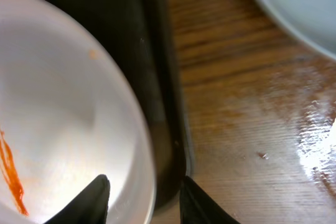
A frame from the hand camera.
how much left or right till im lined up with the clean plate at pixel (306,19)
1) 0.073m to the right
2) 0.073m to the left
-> 1
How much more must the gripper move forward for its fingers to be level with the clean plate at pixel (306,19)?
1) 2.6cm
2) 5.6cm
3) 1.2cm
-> 1
